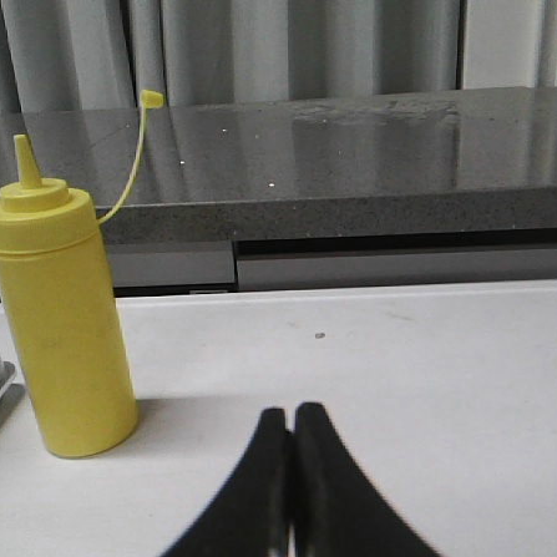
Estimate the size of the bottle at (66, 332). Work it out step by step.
True size ≈ 20.0 cm
Endpoints: (17, 136), (96, 453)
Apparent size = sqrt((96 - 17)^2 + (453 - 136)^2) = 327 px
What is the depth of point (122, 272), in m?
0.62
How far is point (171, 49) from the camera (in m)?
1.10
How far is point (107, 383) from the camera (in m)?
0.39
